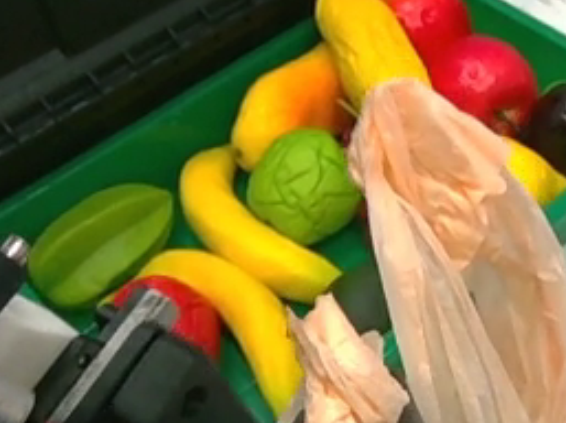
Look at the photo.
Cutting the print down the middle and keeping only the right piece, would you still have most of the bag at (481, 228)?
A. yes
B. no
A. yes
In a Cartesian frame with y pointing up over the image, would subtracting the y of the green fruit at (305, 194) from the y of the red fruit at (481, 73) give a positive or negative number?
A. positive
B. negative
A. positive
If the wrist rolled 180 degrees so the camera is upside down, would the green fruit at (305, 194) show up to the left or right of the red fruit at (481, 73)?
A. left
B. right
B. right
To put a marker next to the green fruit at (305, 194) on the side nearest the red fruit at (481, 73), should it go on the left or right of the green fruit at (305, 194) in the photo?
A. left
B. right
B. right
